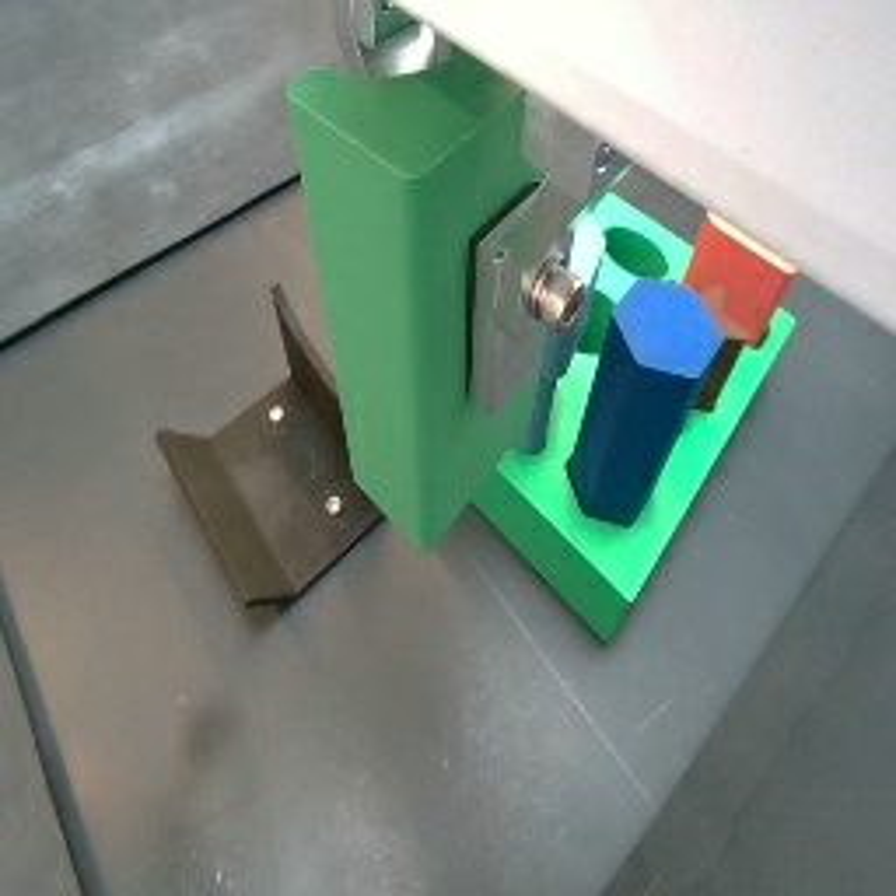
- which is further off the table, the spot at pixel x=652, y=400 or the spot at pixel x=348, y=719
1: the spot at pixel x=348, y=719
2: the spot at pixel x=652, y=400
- 2
